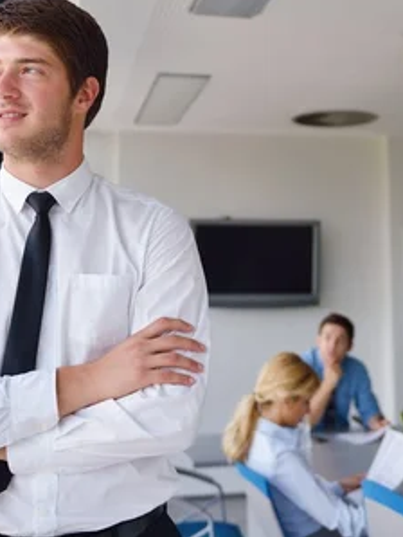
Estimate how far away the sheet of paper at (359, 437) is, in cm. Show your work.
Edge pixels: (329, 439), (385, 432)
Real size ~ 30.2 cm
Size in the image = sqrt((385 - 329)**2 + (439 - 432)**2) = 56 px
Focal length ~ 920 px
Distance from the camera = focal length * real size / size in the image = 920 * 30.2 / 56 = 496.1 cm
